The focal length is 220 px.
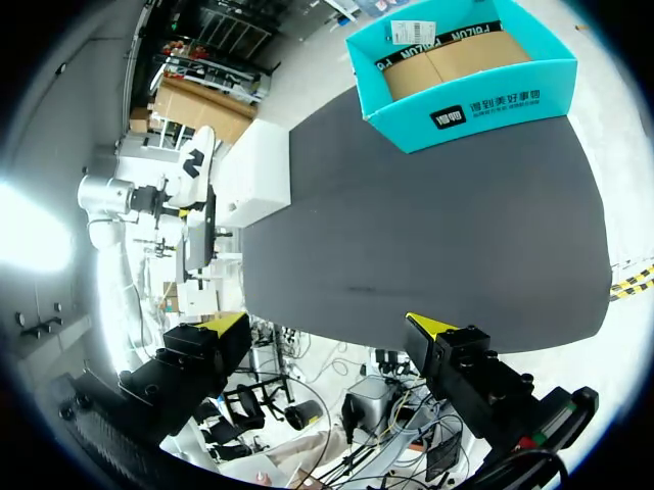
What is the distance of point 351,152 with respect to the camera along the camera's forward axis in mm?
524

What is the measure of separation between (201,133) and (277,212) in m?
0.385

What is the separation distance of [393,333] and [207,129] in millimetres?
749

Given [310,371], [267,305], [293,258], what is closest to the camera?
[293,258]

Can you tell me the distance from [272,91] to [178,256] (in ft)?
9.850

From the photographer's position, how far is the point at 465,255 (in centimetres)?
32.6

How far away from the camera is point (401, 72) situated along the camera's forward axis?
401mm

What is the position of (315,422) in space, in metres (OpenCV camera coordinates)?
(-0.135, 1.816, 1.599)

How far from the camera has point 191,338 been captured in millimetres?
69

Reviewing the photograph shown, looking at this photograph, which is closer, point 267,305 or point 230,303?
point 267,305

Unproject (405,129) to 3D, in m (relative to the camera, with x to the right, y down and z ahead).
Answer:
(0.133, -0.195, 0.324)

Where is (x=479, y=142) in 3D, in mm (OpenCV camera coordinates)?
(283, -185, 302)

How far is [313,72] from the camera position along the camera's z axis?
201.4 cm

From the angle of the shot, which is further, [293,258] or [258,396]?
[258,396]

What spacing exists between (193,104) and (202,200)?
10.654 feet

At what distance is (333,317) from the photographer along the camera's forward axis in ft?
1.757

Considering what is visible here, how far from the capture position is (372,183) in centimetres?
47.5

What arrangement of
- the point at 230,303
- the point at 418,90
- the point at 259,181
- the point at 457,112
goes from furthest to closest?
the point at 230,303, the point at 259,181, the point at 418,90, the point at 457,112

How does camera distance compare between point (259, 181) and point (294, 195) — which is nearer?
point (259, 181)

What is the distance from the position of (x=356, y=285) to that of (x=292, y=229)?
29.0 centimetres

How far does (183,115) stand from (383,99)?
3.787 meters

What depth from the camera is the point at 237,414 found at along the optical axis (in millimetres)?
1644

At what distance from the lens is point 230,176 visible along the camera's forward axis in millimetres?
762
